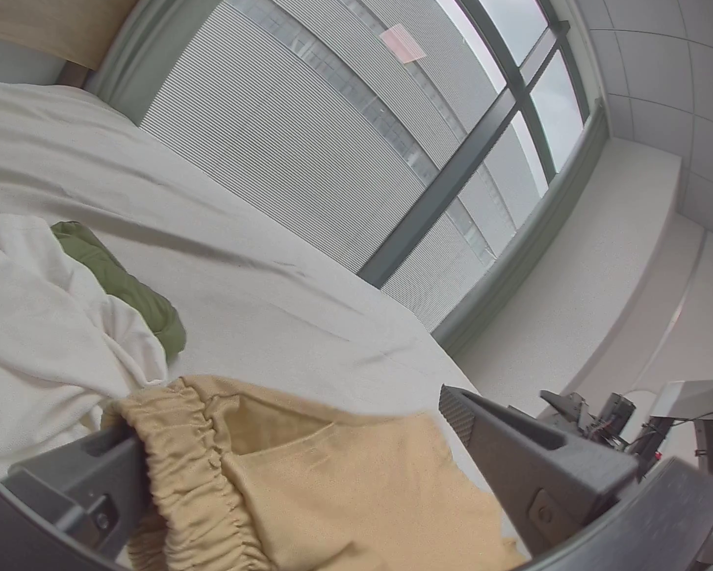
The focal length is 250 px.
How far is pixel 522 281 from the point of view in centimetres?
193.3

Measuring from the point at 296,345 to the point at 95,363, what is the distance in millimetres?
276

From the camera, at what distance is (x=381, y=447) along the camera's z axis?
26.9 centimetres

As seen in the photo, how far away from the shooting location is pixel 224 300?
0.999 feet

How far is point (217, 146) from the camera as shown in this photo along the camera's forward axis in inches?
33.68

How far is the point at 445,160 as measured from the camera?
4.591ft

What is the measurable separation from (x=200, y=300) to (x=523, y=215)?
7.144ft

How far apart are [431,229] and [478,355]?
3.802 feet

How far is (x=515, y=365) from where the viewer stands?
175.6 centimetres

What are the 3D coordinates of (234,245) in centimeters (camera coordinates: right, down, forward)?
(-23.7, -7.7, 45.7)

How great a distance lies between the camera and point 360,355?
488 millimetres

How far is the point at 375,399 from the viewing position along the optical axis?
0.392 meters

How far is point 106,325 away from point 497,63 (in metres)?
2.080

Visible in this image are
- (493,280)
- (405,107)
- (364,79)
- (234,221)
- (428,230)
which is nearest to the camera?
(234,221)

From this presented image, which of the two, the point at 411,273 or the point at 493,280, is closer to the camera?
the point at 411,273

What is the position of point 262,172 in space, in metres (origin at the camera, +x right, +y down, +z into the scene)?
(-0.405, -0.498, 1.002)

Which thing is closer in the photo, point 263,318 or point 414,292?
point 263,318

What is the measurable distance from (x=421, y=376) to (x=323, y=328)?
0.340 m

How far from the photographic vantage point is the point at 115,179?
0.920ft

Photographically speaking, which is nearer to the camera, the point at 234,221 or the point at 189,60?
the point at 234,221

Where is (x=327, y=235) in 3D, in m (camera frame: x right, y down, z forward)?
(-0.149, -0.263, 1.319)

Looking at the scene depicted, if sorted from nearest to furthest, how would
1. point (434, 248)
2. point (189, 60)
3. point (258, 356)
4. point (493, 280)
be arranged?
point (258, 356) → point (189, 60) → point (434, 248) → point (493, 280)

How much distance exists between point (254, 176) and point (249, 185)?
45mm
